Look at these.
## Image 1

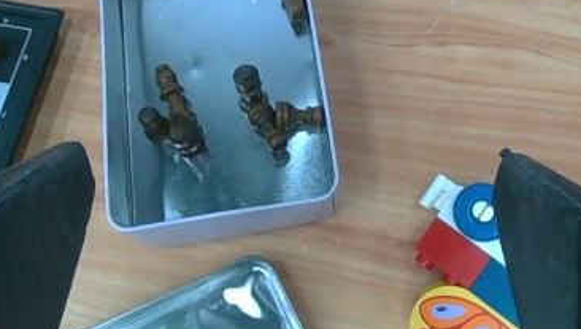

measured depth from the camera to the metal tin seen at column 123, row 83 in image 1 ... 38.9 cm
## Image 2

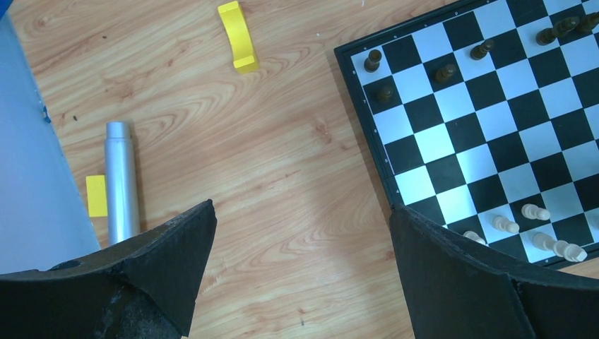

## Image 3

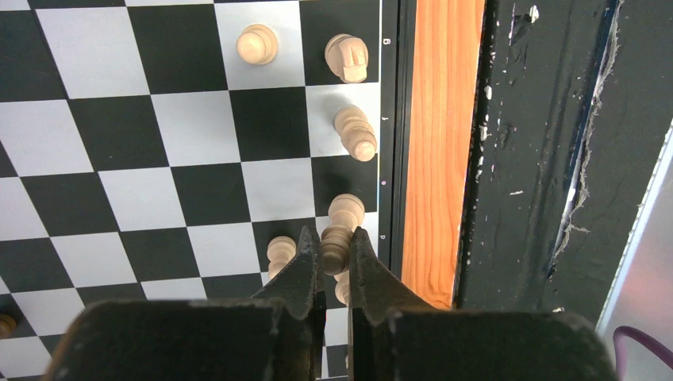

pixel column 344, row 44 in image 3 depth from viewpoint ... 12.3 cm
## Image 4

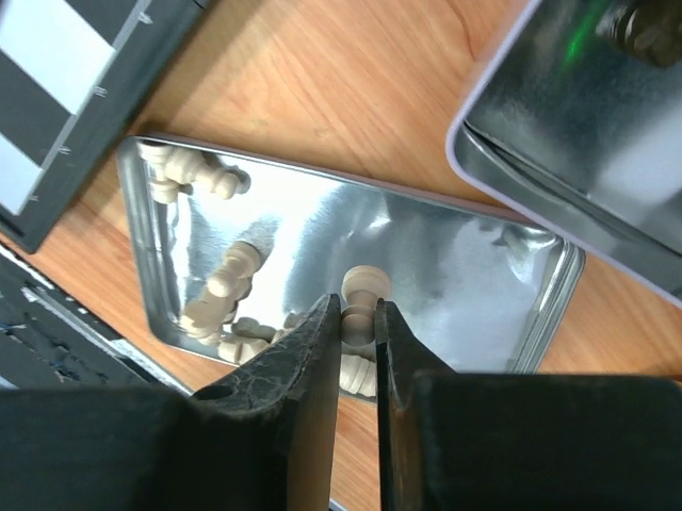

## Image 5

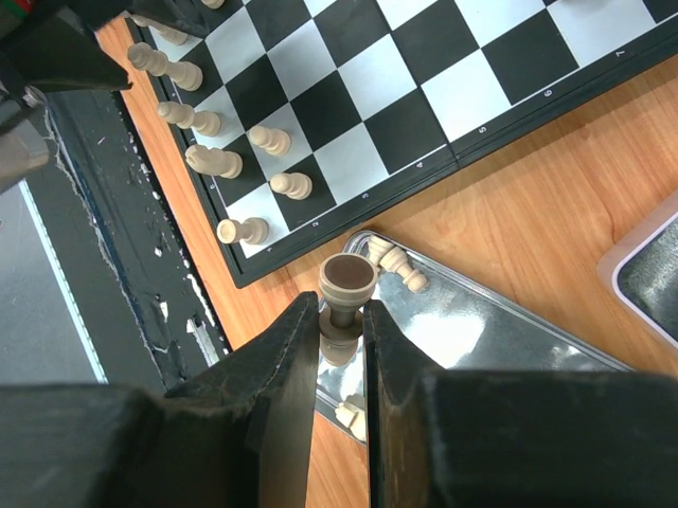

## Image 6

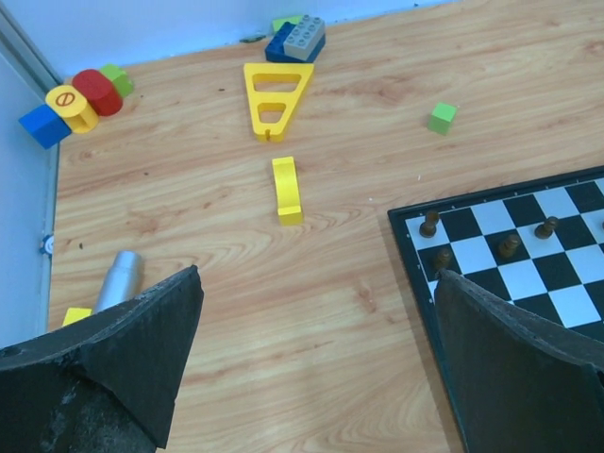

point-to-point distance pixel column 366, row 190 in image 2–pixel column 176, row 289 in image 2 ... 29.0 cm
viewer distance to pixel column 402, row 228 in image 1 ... 37.6 cm
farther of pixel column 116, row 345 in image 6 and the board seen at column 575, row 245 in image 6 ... the board seen at column 575, row 245 in image 6
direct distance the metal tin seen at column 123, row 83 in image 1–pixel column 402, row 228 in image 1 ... 17.6 cm
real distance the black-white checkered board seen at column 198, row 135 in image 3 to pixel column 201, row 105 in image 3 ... 1.5 cm
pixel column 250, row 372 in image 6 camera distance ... 38.5 cm
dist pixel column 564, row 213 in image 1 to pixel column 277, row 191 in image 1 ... 28.4 cm
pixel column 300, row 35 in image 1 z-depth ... 40.9 cm
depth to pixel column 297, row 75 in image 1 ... 40.2 cm
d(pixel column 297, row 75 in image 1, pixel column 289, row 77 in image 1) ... 0.5 cm
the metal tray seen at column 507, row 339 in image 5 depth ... 25.1 cm
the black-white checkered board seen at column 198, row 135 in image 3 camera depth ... 16.6 cm
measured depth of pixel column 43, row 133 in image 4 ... 19.1 cm
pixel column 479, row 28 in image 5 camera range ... 23.1 cm
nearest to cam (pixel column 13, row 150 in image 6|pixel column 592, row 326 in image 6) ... pixel column 592, row 326 in image 6
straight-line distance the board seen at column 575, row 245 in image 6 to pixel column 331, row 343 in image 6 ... 26.1 cm
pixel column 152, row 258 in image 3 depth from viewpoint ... 19.5 cm
